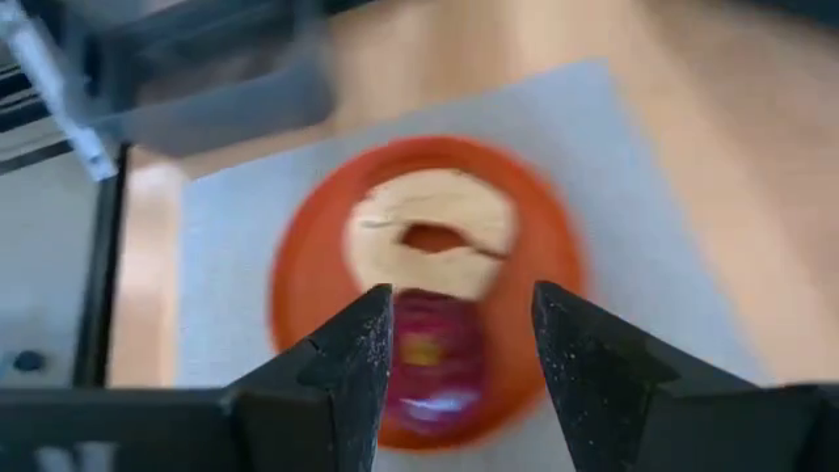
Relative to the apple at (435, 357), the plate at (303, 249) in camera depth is farther.
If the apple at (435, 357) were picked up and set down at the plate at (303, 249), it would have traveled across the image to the left.
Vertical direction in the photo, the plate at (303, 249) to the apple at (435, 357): down.
